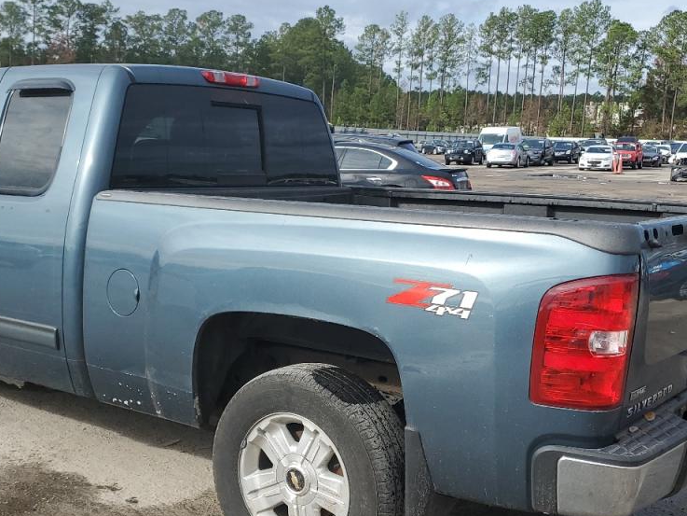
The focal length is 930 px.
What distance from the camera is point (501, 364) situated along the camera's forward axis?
112 inches

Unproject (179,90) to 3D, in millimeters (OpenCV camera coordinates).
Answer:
(-775, -790, 4355)

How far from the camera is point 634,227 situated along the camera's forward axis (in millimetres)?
2802

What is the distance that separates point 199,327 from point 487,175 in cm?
4433

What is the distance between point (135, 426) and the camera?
5005 millimetres

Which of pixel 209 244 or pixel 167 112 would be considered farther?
pixel 167 112

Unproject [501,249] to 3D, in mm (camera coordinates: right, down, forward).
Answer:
(477, -24, 2855)

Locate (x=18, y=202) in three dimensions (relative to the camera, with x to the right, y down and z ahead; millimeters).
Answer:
(-1476, -251, 4115)

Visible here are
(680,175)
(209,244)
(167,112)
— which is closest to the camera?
(209,244)

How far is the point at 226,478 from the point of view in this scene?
3468 millimetres

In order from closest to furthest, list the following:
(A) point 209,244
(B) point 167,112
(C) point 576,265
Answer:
(C) point 576,265, (A) point 209,244, (B) point 167,112

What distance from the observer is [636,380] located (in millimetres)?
2914

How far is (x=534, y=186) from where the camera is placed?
119 ft

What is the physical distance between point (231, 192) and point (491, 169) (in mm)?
52830

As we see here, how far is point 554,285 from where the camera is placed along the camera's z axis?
277 cm

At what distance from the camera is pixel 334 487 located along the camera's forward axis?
3.23m

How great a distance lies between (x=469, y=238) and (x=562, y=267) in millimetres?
306

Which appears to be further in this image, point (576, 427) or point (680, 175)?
point (680, 175)

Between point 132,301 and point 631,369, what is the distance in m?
1.93

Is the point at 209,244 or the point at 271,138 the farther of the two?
the point at 271,138

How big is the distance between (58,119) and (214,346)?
1.34 meters

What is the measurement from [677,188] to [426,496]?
39.0m

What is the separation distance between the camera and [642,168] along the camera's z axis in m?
65.0
